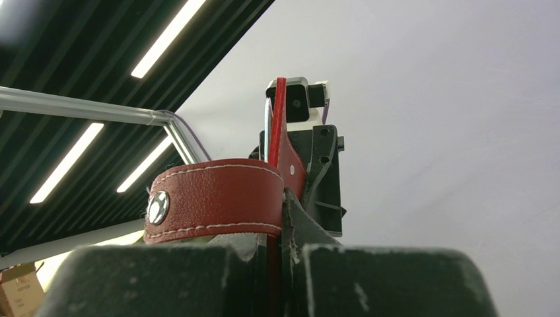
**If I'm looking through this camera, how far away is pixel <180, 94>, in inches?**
103.6 in

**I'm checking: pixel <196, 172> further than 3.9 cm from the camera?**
Yes

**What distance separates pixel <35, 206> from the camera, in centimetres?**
271.1 cm

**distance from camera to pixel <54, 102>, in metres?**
0.576 m

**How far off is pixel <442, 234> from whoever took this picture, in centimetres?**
58.2 cm

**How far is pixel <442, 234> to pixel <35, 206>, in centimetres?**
342.6 cm

